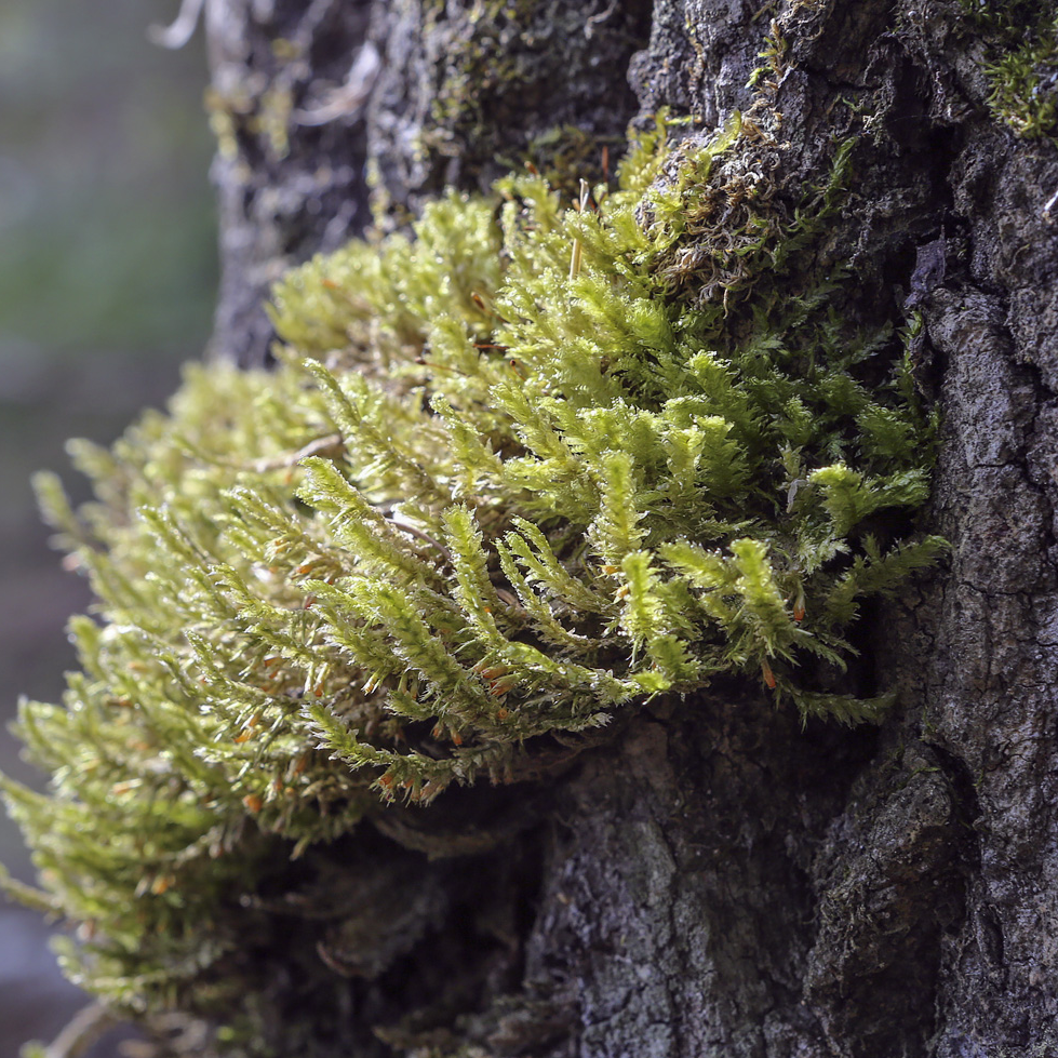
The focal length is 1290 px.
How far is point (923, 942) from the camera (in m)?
0.137
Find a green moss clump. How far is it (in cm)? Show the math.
Position in the image: (449, 553)
Edge pixels: (17, 886), (827, 296)
Apparent size = sqrt((827 - 17)^2 + (886 - 296)^2) = 1002 px
Physical size ≈ 11.0 cm
Distance from the camera = focal length * physical size / apparent size = 1290 * 11.0 / 1002 = 14.2 cm
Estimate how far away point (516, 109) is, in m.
0.168
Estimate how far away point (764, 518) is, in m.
0.136
